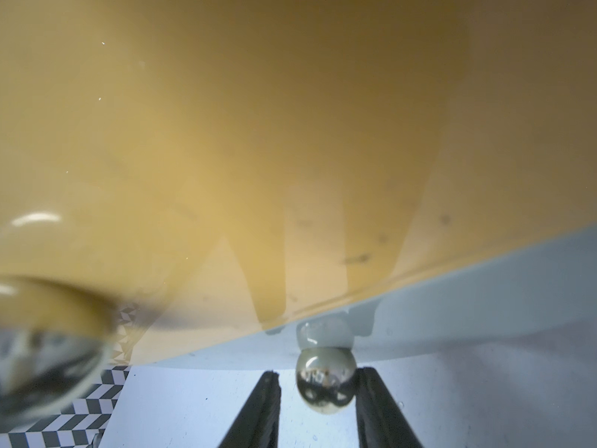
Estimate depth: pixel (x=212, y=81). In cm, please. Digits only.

3

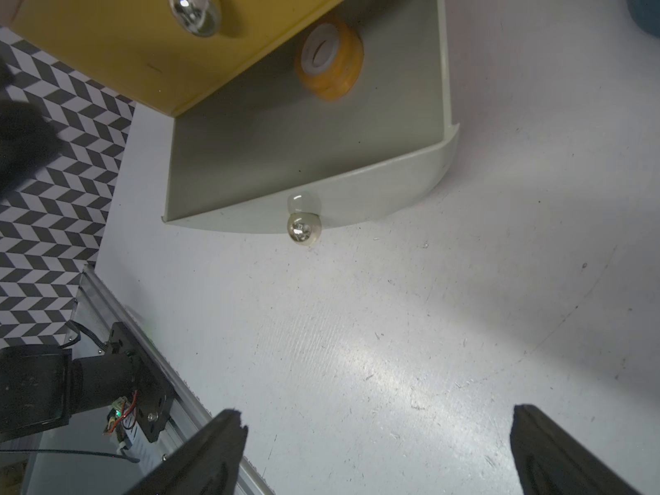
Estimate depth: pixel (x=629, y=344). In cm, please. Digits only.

13

